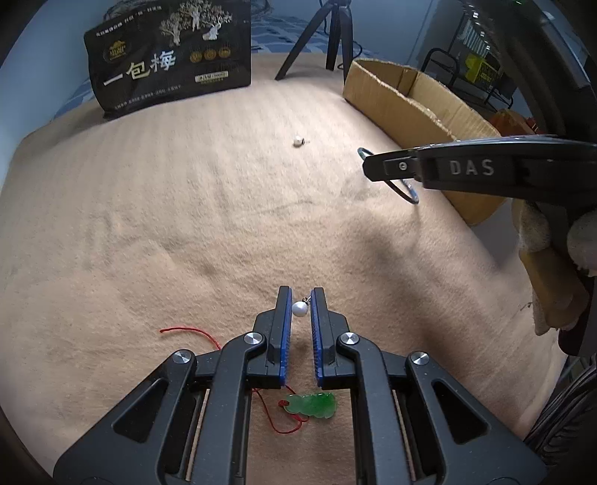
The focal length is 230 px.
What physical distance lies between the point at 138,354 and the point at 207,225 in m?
0.106

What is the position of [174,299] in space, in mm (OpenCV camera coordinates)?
(-81, 42, 130)

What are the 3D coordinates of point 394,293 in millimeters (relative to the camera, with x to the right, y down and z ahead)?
(69, 42, 153)

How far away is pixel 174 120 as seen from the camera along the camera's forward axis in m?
0.222

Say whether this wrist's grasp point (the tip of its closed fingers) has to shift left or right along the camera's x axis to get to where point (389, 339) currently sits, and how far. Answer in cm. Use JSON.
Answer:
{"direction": "right", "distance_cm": 6.1}

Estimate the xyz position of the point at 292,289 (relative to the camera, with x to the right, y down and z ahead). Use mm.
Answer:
(-4, 35, 146)

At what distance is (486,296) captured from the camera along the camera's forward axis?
0.160 metres

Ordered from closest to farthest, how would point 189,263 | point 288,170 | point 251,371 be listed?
1. point 251,371
2. point 189,263
3. point 288,170

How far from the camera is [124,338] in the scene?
109mm

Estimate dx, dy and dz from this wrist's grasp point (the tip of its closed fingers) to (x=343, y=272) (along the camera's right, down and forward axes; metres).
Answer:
(0.031, -0.009, 0.026)

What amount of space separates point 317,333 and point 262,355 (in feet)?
0.074

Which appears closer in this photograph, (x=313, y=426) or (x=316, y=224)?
(x=313, y=426)

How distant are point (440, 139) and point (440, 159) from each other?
14.6 centimetres

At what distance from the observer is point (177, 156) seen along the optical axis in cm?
19.2

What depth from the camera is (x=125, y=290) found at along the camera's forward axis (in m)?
0.126

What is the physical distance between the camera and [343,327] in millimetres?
85

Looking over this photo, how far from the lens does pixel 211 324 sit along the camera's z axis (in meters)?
0.127

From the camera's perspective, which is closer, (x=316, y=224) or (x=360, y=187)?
(x=316, y=224)

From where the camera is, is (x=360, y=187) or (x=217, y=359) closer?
(x=217, y=359)

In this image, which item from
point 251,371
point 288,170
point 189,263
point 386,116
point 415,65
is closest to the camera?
point 251,371

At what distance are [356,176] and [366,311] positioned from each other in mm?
123

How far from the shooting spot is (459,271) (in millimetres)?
169

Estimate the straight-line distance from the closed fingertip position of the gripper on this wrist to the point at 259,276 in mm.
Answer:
31

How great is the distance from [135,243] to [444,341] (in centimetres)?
25.0

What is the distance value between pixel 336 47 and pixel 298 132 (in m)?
0.246

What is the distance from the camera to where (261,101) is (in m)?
0.257

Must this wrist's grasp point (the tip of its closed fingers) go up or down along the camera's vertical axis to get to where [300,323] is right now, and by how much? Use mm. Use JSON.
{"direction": "down", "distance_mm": 20}
